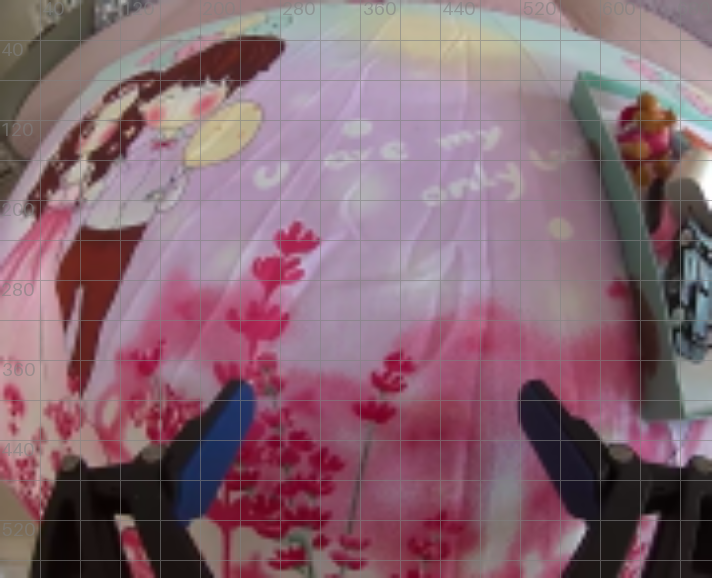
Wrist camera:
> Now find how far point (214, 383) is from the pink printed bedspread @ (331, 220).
3.8 in
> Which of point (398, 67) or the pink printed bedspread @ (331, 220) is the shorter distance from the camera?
the pink printed bedspread @ (331, 220)
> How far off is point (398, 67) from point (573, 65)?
6.5 in
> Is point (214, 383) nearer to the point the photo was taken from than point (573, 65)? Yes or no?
yes
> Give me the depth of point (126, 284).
6.6 in
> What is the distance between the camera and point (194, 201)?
7.3 in
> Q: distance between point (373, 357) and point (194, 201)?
5.7 in
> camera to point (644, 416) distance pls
4.2 in
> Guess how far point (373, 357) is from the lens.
5.4 in
